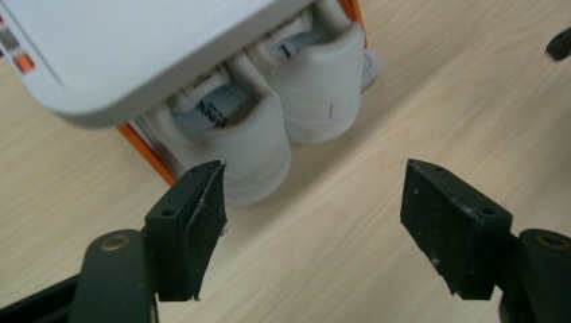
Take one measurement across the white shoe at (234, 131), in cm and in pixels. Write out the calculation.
Real size ≈ 7.3 cm
Edges: (189, 168), (278, 97)
Size in pixels = √((278 − 189)² + (168 − 97)²) = 114 px
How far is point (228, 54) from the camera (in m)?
0.121
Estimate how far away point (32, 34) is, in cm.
11.2
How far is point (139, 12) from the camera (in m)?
0.119
